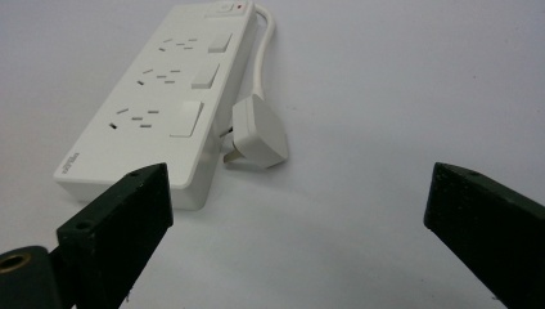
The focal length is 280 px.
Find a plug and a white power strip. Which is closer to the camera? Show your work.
Plug: at (260, 144), depth ≈ 15.3 cm
White power strip: at (160, 122), depth ≈ 17.6 cm
Depths: 15.3 < 17.6
Closer to the camera: plug
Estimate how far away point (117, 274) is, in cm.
6.4
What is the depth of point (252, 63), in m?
0.248
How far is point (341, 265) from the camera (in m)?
0.134
